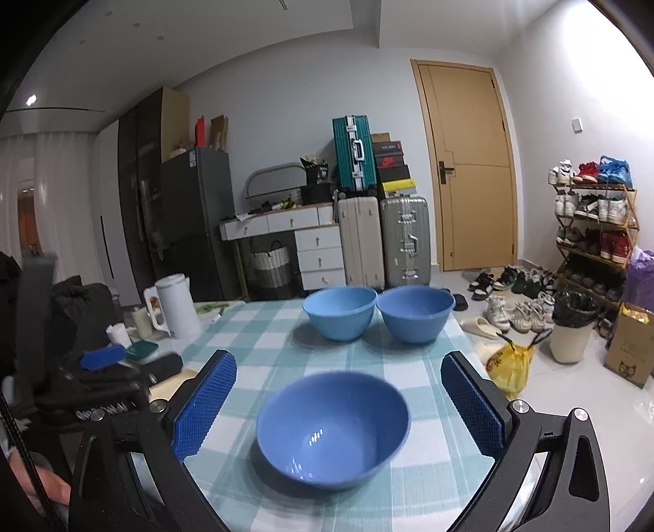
Tell me the width of the blue bowl at 414,324 in the real world.
[A] 13.0 centimeters
[B] 1.6 centimeters
[C] 3.2 centimeters
[D] 6.5 centimeters

[A] 13.0 centimeters

Which lies at the greater depth: the white kettle or the blue bowl at 414,324?
[A] the blue bowl
[B] the white kettle

[B] the white kettle

How distant is the blue bowl at 414,324 from the white kettle at 169,302?
[A] 121.3 centimeters
[B] 82.9 centimeters
[C] 259.5 centimeters
[D] 177.4 centimeters

[B] 82.9 centimeters

